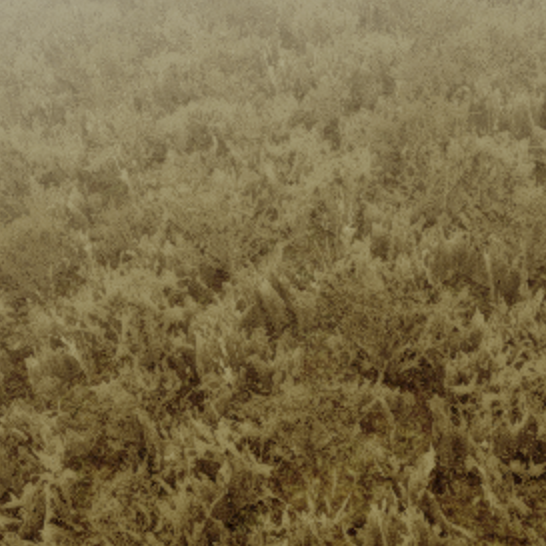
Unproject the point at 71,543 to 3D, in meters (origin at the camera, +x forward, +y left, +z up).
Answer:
(2.84, 0.85, -1.09)

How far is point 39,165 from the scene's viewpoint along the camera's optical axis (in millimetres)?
5379

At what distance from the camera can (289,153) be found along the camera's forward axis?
473cm

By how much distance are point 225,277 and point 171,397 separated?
1191 millimetres

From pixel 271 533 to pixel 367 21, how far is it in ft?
18.1

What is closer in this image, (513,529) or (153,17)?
(513,529)

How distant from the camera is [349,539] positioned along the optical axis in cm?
305

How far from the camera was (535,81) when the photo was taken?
15.4 feet

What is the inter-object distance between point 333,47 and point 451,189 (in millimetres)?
2946

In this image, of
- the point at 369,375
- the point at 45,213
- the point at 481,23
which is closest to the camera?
the point at 369,375

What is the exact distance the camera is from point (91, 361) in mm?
3907

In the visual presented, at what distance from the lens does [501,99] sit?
4898 millimetres

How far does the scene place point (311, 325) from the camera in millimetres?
3972

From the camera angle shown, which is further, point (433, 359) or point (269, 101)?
point (269, 101)

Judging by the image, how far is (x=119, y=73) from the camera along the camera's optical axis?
6186 millimetres

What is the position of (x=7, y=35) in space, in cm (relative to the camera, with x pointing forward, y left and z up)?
(768, 344, 306)

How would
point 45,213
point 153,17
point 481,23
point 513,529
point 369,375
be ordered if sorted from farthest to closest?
point 153,17 → point 481,23 → point 45,213 → point 369,375 → point 513,529

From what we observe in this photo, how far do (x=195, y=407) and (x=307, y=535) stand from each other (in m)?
0.80

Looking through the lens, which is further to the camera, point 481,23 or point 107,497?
point 481,23

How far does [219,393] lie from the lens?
354cm

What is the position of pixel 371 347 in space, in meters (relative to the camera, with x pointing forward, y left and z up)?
(3.53, -0.51, -0.36)

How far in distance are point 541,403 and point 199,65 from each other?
4.48m

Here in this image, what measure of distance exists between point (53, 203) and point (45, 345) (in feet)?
4.66
